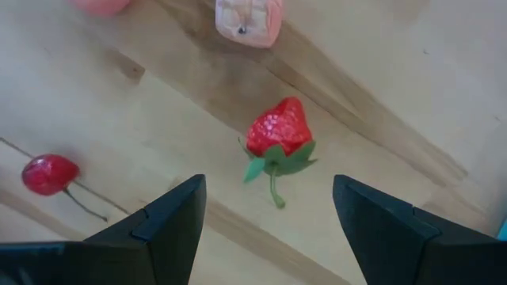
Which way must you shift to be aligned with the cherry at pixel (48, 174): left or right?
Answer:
Left.
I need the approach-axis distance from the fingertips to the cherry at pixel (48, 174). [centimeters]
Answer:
2.5 centimeters.
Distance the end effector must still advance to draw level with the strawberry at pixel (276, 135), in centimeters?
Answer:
1.1 centimeters.
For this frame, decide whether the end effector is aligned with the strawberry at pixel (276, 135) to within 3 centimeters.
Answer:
Yes.
